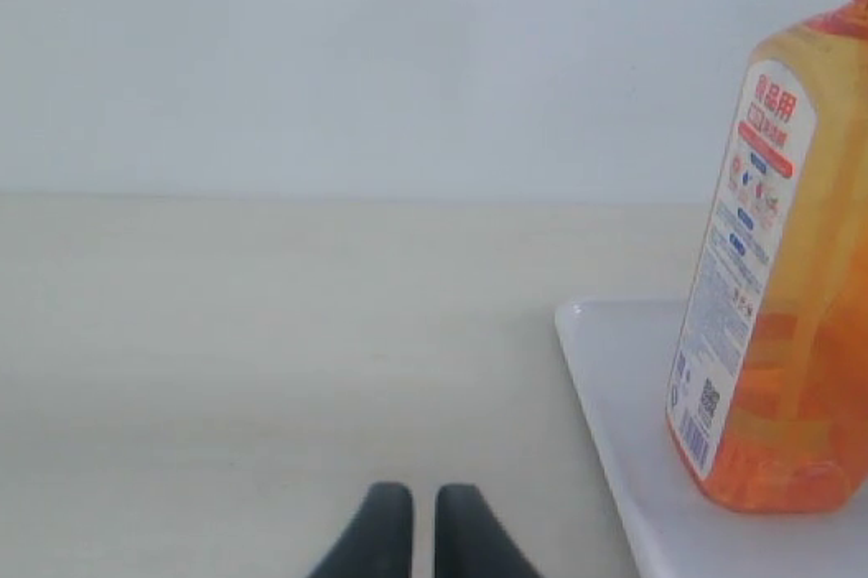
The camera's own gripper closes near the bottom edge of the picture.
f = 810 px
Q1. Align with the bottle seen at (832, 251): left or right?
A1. From what I can see, right.

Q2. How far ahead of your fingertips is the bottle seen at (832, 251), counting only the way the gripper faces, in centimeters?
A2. Around 19.7 cm forward.

